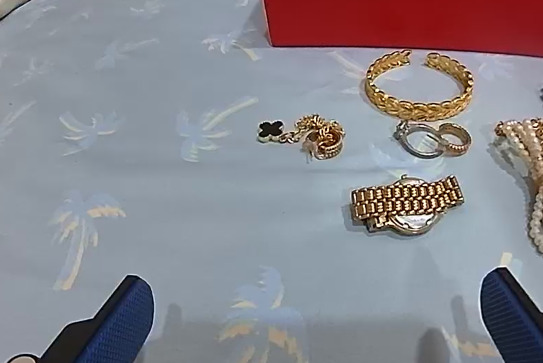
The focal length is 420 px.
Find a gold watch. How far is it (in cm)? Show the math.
Location: (406, 207)
Endpoints: (407, 176), (407, 236)
Span in pixels = 236 - 176 = 60 px
True span ≈ 2.3 cm
Depth = focal length · true span / span in pixels = 420 · 2.3 / 60 = 16.1 cm
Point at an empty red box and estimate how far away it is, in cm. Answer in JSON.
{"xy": [444, 9], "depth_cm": 22.7}
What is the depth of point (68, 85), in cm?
26.5
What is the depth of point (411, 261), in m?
0.151
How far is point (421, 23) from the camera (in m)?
0.237
